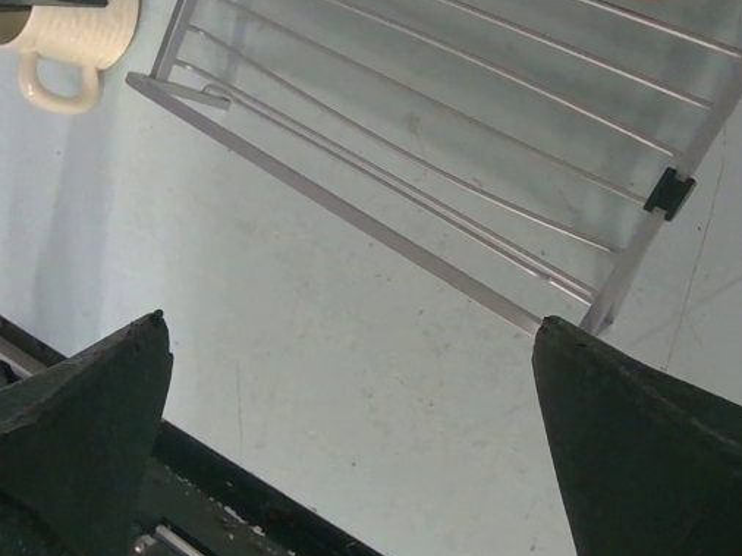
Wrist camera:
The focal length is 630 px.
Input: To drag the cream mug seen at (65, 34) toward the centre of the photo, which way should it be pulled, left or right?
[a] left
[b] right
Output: [b] right
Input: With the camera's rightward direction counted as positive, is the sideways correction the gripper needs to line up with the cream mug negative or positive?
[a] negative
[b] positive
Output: [a] negative
